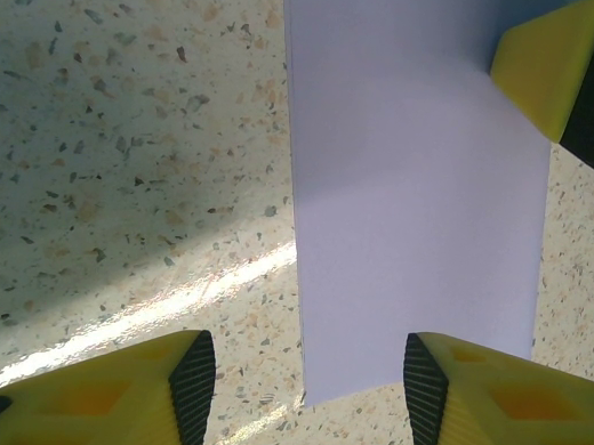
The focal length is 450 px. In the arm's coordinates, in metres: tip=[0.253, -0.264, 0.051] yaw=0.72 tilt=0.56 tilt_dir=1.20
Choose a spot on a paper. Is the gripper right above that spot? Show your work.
Paper: pixel (420, 170)
Spot straight below the gripper: (240, 280)
Offset right in the picture ~ 0.065 m
Offset up in the picture ~ 0.027 m
Picture right, in the arm's axes = (cos(yaw), sin(yaw)) = (cos(0.72), sin(0.72)) = (0.752, 0.659)
Picture up, in the arm's axes = (-sin(yaw), cos(yaw)) = (-0.659, 0.752)
Move = offset right * picture right + offset up * picture up = 0.065 * (0.752, 0.659) + 0.027 * (-0.659, 0.752) = (0.031, 0.063) m
New position = tip + move = (0.253, -0.264) + (0.031, 0.063) = (0.284, -0.201) m
Distance to move = sqrt(0.031**2 + 0.063**2) = 0.070 m
Lined up (within 0.02 m)? 0.070 >= 0.02, so no
